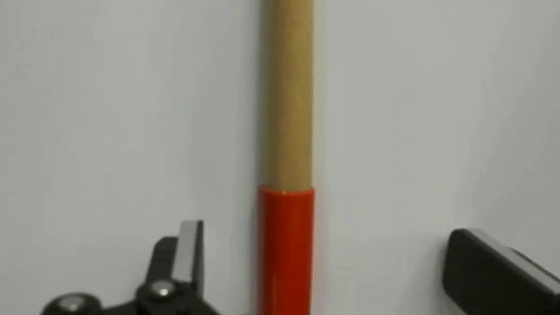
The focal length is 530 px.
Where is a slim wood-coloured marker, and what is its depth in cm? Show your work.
Location: (287, 192)
Edge pixels: (265, 133), (311, 133)
Span in pixels = 311 - 265 = 46 px
True span ≈ 1.4 cm
Distance from the camera = focal length × true span / span in pixels = 530 × 1.4 / 46 = 16.1 cm
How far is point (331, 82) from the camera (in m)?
0.167
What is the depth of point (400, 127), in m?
0.167
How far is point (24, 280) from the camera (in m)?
0.199
